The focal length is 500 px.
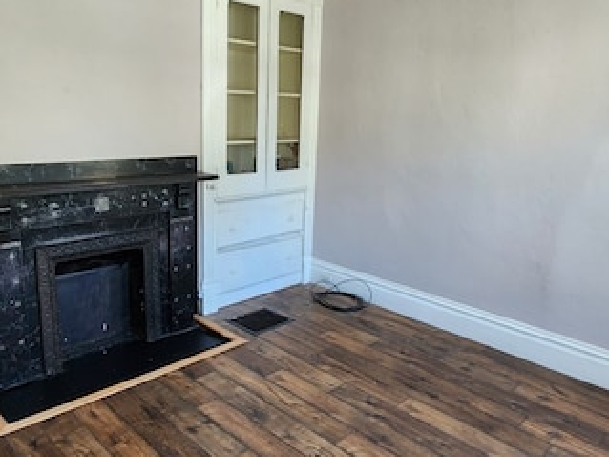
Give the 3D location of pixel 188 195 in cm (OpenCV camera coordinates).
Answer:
(-74, -21, 314)

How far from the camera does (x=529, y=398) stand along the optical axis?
8.88 feet

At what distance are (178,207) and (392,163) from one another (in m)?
1.53

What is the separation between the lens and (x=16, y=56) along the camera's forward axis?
240 centimetres

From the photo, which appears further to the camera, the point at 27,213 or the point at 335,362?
the point at 335,362

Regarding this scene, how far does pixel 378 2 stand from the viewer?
135 inches

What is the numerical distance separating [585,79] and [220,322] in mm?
2636

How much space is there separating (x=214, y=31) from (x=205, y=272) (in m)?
1.63

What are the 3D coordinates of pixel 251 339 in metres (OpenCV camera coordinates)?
(-0.35, 0.71, 3.23)

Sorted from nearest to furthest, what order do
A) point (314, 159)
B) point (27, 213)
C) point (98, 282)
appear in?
point (27, 213) → point (98, 282) → point (314, 159)

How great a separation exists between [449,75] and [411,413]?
2.03 meters

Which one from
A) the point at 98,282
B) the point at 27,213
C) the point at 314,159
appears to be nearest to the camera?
the point at 27,213

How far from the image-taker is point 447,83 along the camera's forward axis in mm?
3194

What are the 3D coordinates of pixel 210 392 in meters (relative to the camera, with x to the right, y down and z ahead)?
(-0.49, 0.85, 2.63)

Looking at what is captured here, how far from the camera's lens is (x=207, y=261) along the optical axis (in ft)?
11.6

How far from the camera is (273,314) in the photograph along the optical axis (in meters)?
3.62

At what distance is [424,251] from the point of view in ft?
11.5

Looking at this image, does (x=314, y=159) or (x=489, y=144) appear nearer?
(x=489, y=144)

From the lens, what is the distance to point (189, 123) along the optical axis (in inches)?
127

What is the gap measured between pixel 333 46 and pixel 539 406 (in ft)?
8.98

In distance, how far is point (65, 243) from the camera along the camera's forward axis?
2.66m

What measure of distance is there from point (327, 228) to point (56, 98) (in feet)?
7.40

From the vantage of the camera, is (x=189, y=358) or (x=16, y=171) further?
(x=189, y=358)
